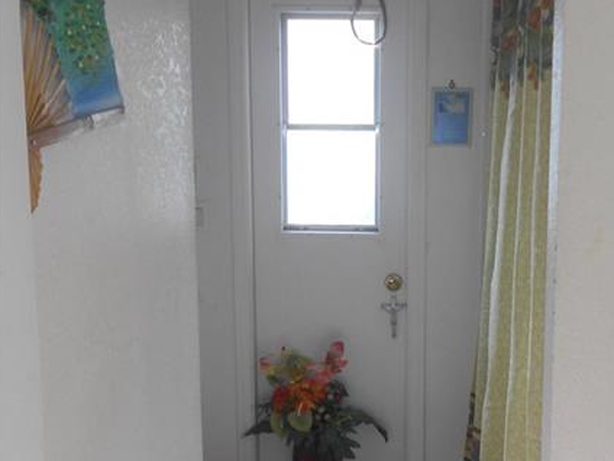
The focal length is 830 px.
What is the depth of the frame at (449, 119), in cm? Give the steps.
Edge pixels: (452, 84), (450, 146)
True size ≈ 22.6 cm
Size in pixels = √((452 − 450)² + (146 − 84)²) = 62 px
Distance from the camera = focal length × true size ÷ size in pixels = 830 × 22.6 ÷ 62 = 302.5 cm
